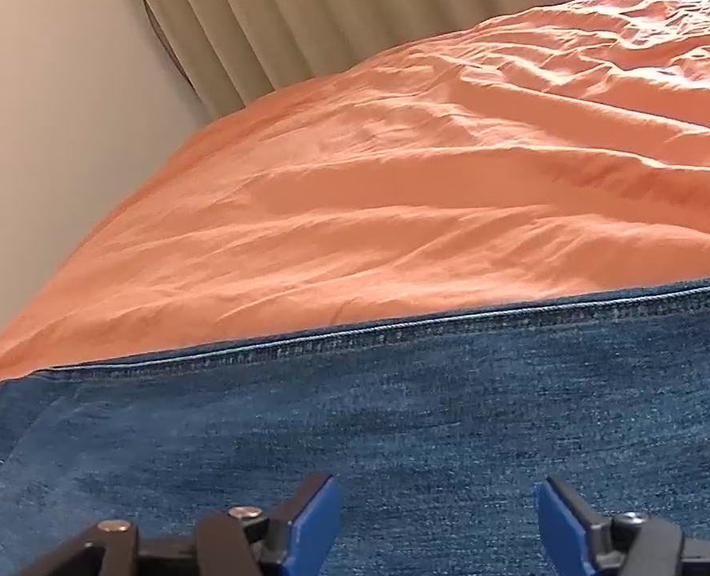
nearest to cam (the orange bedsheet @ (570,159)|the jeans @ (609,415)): jeans
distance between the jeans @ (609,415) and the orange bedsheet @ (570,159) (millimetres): 209
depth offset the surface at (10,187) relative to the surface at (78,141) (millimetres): -212
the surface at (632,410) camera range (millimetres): 210
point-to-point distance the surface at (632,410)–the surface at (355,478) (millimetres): 119
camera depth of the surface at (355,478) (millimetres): 251
